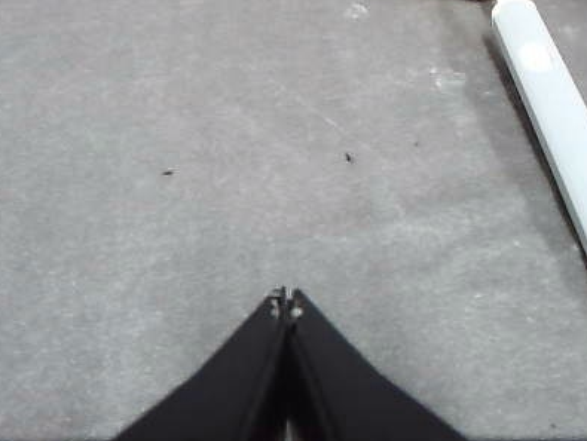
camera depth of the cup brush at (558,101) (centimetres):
25.2
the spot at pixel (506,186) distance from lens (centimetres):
25.1
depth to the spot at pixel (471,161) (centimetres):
26.1
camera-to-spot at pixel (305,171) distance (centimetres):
26.3
